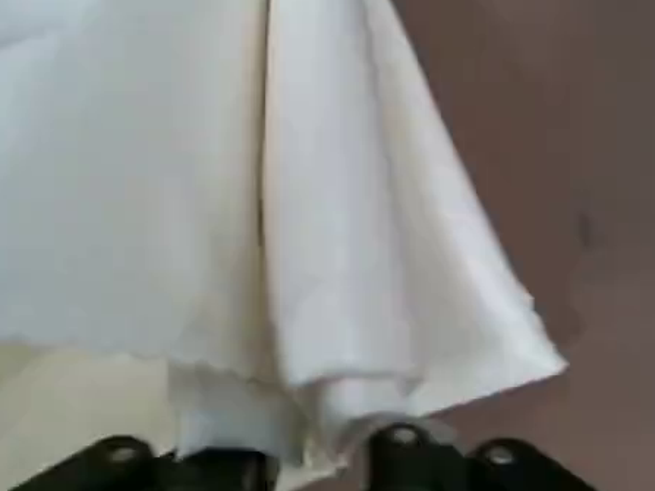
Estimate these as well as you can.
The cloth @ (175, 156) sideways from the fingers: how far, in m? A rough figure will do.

left by 0.04

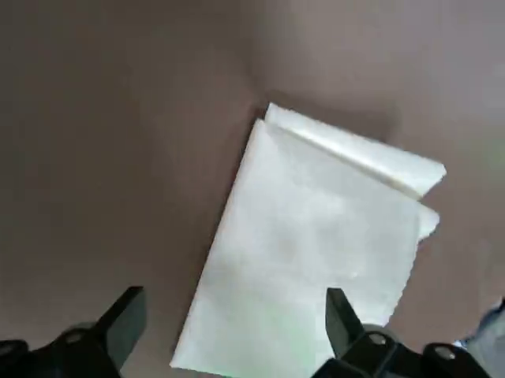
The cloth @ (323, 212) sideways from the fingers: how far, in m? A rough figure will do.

right by 0.06

